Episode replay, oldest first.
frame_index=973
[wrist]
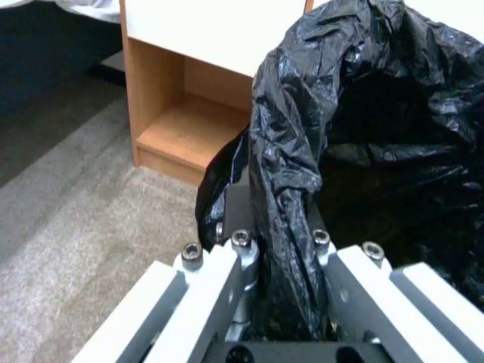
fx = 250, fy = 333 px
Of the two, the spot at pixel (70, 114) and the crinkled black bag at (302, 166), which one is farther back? The spot at pixel (70, 114)
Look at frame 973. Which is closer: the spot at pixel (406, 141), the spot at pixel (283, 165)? The spot at pixel (283, 165)
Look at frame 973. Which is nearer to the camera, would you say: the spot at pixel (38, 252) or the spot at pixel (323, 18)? The spot at pixel (323, 18)
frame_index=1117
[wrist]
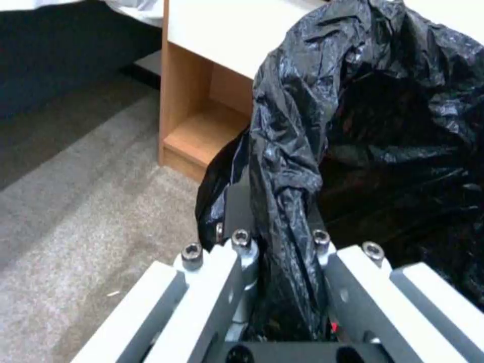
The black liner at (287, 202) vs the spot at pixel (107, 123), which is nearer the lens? The black liner at (287, 202)
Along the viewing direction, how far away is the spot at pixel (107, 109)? 82.7 cm
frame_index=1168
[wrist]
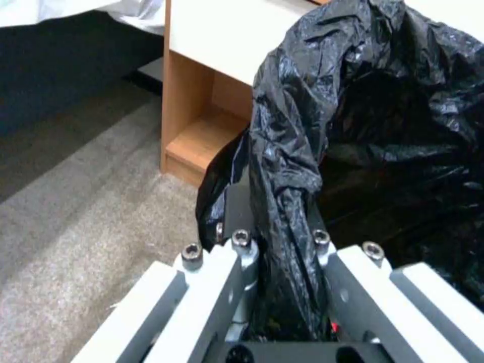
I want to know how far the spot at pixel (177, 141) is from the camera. 71.0 cm
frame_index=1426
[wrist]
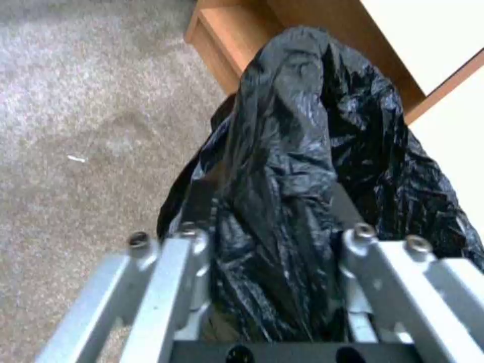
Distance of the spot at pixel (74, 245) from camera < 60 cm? Yep
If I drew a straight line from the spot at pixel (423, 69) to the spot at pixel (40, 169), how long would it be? 51.5 cm
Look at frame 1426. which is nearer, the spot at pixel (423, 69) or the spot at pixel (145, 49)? The spot at pixel (423, 69)
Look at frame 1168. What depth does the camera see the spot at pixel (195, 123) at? 79.3 cm
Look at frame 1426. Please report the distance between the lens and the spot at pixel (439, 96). 35.0 cm
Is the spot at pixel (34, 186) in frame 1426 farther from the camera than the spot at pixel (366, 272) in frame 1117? Yep
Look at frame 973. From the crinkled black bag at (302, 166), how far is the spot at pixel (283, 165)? 0.8 cm
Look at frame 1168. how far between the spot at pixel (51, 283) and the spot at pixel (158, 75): 71.3 cm
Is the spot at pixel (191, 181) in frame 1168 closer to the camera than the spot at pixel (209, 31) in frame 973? Nope
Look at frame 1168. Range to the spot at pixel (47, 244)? 50.6 cm
